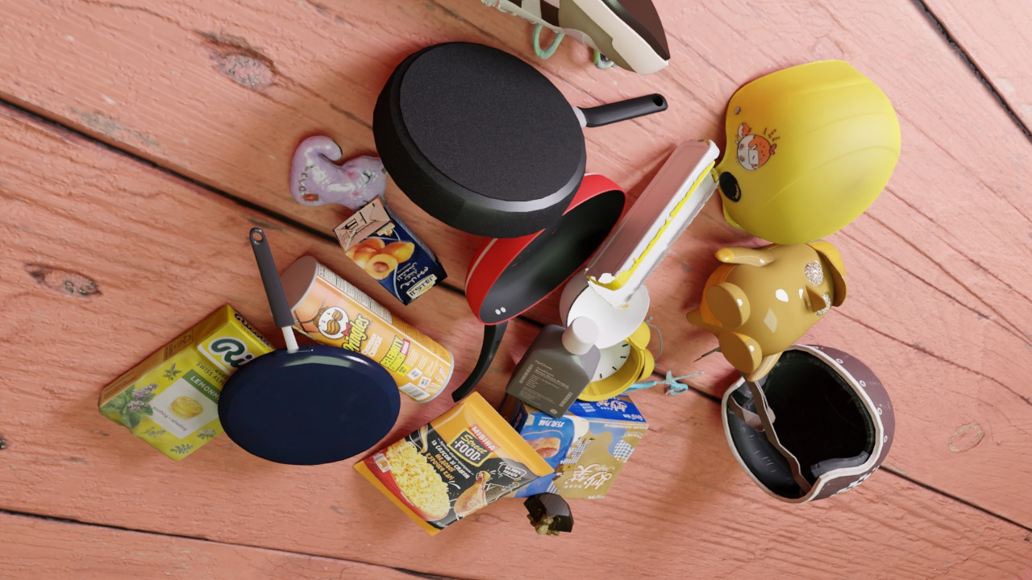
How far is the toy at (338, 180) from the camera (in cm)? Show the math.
Edge pixels: (289, 174), (387, 175)
Physical span ≈ 9.7 cm
Apparent span = sqrt((387 - 289)^2 + (175 - 174)^2) = 98 px
Focal length ≈ 740 px
Distance = focal length * physical span / apparent span = 740 * 9.7 / 98 = 73.2 cm
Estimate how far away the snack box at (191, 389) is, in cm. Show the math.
Edge pixels: (130, 431), (264, 338)
Physical span ≈ 18.2 cm
Apparent span = sqrt((264 - 130)^2 + (431 - 338)^2) = 163 px
Distance = focal length * physical span / apparent span = 740 * 18.2 / 163 = 82.6 cm
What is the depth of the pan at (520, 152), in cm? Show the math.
Edge pixels: (374, 135), (666, 102)
Physical span ≈ 28.7 cm
Apparent span = sqrt((666 - 374)^2 + (135 - 102)^2) = 294 px
Distance = focal length * physical span / apparent span = 740 * 28.7 / 294 = 72.2 cm
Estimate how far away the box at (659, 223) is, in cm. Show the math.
Edge pixels: (714, 144), (598, 295)
Physical span ≈ 21.8 cm
Apparent span = sqrt((714 - 598)^2 + (295 - 144)^2) = 190 px
Distance = focal length * physical span / apparent span = 740 * 21.8 / 190 = 84.9 cm
